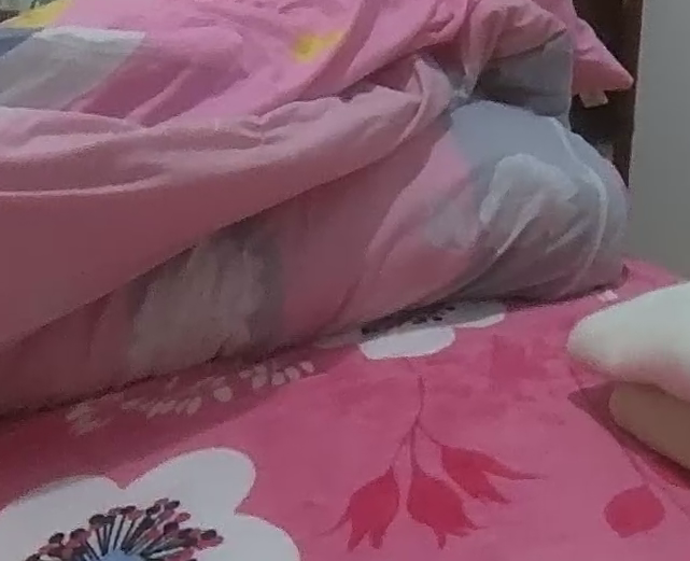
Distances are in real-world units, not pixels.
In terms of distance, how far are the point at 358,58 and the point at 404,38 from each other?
0.243 ft

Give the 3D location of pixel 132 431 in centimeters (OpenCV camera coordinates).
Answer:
(-16.4, 10.6, 58.9)

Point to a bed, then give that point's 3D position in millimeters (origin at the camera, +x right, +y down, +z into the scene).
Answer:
(501, 493), at (99, 136, 494)

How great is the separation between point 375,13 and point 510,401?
0.393 metres

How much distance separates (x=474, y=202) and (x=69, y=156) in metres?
0.394

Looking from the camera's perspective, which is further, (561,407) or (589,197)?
(589,197)

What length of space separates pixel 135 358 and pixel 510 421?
302mm

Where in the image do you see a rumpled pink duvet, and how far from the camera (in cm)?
(135,170), 50.3 cm

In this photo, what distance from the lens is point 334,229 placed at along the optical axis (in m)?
0.687

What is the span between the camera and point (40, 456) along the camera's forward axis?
1.852 feet

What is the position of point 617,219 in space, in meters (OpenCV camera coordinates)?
(0.286, -0.071, 0.824)

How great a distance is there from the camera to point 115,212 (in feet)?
1.678

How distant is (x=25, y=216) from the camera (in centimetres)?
47.1

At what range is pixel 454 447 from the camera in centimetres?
54.8

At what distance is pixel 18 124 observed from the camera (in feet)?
1.543

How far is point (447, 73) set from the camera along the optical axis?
2.756 feet

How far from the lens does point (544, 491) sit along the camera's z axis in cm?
49.1

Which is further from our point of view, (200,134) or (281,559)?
(200,134)

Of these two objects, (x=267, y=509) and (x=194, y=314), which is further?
(x=194, y=314)
